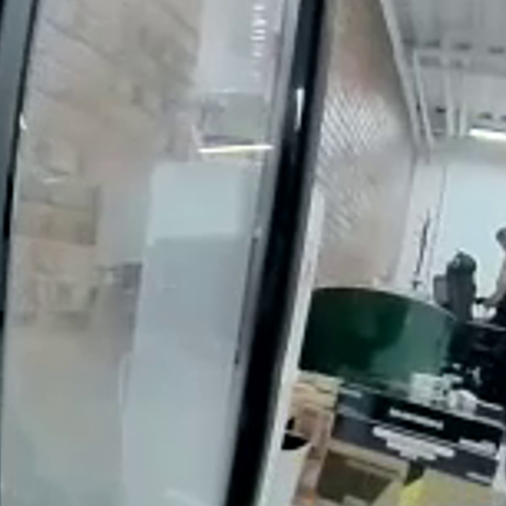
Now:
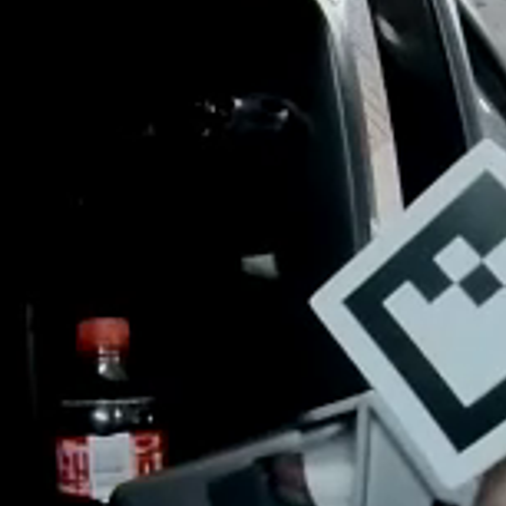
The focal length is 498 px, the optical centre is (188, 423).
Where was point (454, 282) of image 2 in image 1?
moved
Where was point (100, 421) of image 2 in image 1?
out of view
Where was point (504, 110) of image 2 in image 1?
out of view
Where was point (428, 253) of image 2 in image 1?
moved
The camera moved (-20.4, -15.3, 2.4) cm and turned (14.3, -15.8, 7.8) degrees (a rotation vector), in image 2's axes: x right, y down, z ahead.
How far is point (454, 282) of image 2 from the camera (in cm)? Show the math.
Match in image 1: it moved, so can't triangulate
Depth ≈ 11.2 cm
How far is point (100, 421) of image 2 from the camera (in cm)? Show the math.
Match in image 1: out of view, so can't triangulate
Depth ≈ 24.5 cm
